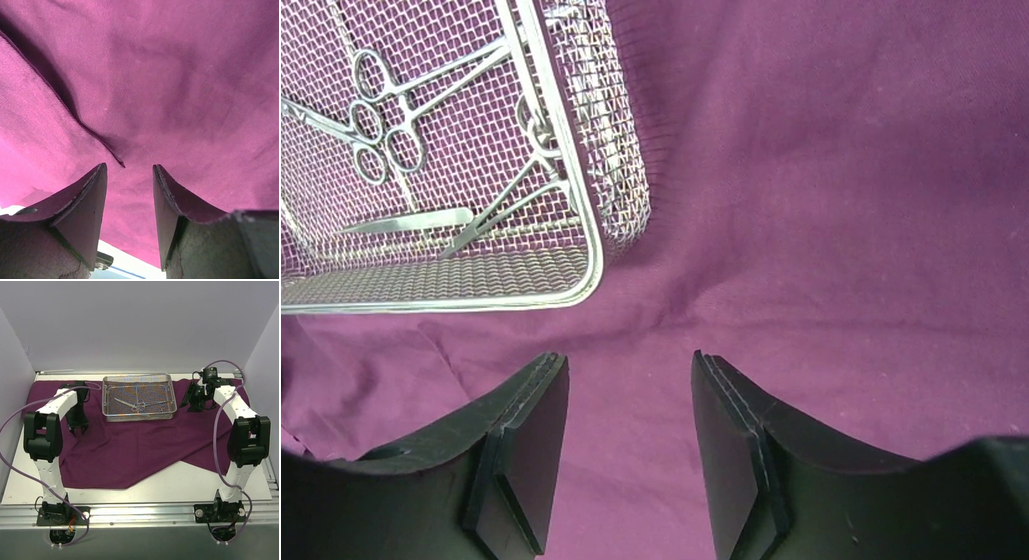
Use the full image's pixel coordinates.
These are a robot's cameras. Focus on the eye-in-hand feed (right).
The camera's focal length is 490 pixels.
(1) lateral offset of the instruments near (383, 118) from the gripper fingers? No need to be exact.
Solution: 6 in to the left
(2) In this picture, how far from the camera is the instruments near (383, 118)? No need to be exact.
Solution: Around 11 in
